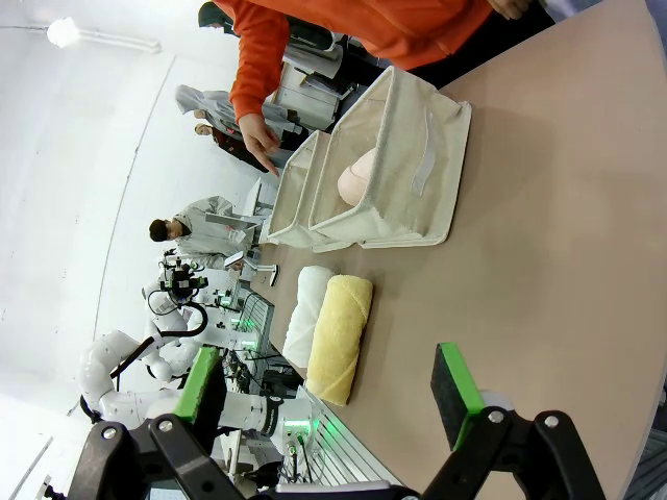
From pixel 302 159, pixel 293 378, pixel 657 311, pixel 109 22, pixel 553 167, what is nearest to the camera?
pixel 657 311

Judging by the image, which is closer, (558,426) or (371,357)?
(558,426)

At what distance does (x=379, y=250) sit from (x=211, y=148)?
15.201 ft

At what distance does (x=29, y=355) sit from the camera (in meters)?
3.62

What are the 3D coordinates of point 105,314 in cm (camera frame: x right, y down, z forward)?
(-284.2, 70.8, 408.4)

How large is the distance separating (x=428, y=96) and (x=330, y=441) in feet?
2.85

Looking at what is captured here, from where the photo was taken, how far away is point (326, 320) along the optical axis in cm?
62.5

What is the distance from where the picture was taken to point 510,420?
0.09 metres

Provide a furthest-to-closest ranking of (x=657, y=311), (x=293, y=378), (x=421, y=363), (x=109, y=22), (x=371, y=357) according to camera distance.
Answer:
(x=109, y=22) → (x=293, y=378) → (x=371, y=357) → (x=421, y=363) → (x=657, y=311)

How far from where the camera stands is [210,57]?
4.66 m

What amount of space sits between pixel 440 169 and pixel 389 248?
0.18m

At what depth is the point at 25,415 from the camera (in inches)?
123.41

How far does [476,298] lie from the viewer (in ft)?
1.34

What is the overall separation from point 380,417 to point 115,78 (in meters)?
5.51

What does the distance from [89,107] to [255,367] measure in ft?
14.25

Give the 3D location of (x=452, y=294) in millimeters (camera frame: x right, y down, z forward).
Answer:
(145, 46, 451)

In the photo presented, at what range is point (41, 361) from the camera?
368.5 centimetres

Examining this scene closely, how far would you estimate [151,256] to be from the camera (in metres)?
4.35

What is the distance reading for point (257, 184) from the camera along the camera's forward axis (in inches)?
177.68

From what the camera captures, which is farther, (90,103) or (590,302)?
(90,103)

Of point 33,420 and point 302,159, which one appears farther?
point 33,420

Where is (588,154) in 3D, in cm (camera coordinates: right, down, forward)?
(24.1, -9.7, 29.5)

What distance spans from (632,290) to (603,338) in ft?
0.15
